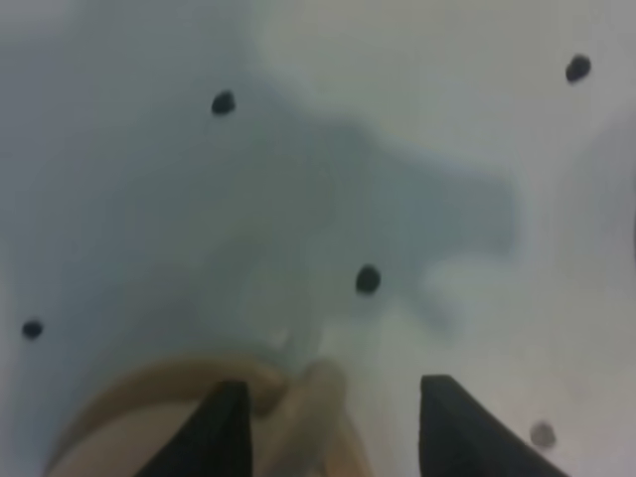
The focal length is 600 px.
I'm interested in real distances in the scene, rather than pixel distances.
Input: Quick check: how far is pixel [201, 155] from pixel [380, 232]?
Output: 0.064 m
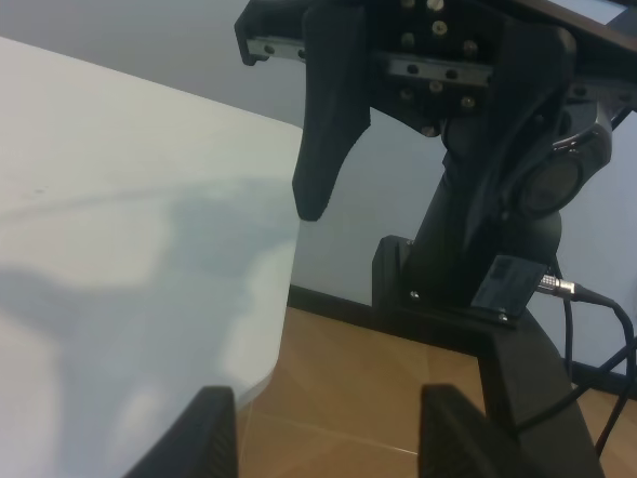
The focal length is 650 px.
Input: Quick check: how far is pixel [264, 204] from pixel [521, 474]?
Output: 0.528 m
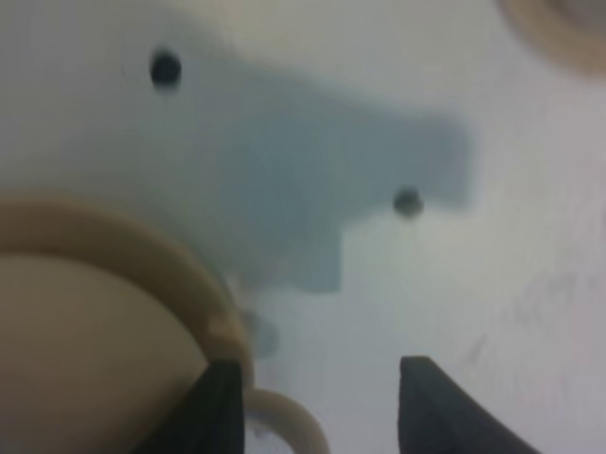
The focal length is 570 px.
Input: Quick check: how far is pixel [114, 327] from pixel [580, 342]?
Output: 0.135 m
